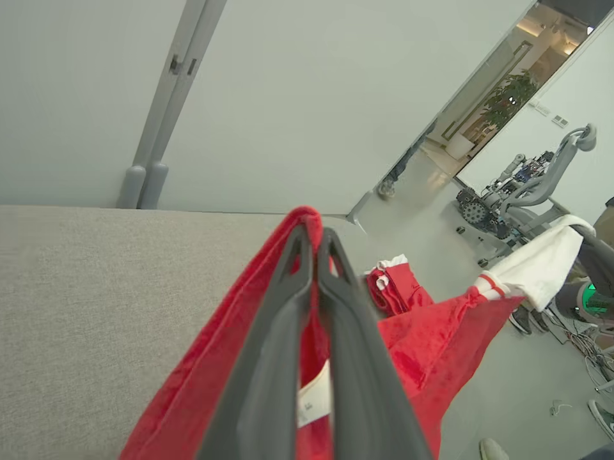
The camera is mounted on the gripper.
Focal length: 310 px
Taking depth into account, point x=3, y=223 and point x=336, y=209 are one hundred four centimetres apart.
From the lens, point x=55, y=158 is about fifty-seven centimetres away.
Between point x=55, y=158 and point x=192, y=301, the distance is forty-five centimetres.
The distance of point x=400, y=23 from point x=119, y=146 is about sixty-seven centimetres.
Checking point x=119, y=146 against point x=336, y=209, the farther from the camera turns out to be point x=336, y=209.
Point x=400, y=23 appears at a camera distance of sixty-eight centimetres.
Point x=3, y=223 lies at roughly thirty-two centimetres from the camera.
